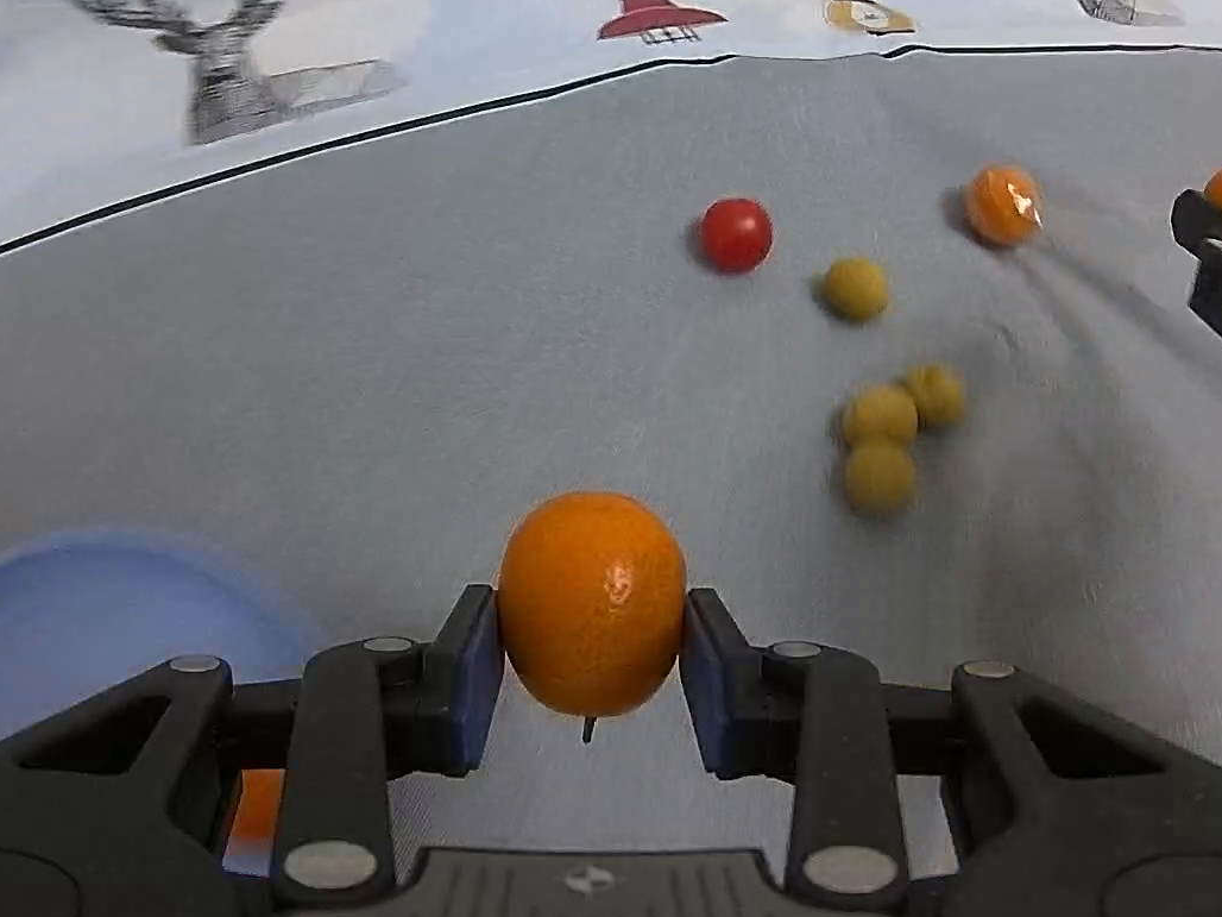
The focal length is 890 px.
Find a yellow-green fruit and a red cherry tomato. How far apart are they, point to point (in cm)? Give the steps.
Yellow-green fruit: pixel (882, 477), depth ≈ 29.9 cm
Red cherry tomato: pixel (737, 230), depth ≈ 36.0 cm
Offset in the image plane ≈ 10.6 cm
Depth offset = 36.0 - 29.9 = 6.1 cm
Total distance = sqrt(offset in the image plane^2 + depth offset^2) = sqrt(10.6^2 + 6.1^2) = 12.2 cm
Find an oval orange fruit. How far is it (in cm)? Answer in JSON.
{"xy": [592, 584], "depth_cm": 13.3}
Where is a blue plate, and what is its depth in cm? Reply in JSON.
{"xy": [83, 610], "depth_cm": 25.7}
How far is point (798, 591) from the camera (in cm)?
28.8
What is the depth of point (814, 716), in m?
0.087
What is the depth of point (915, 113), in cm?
43.9
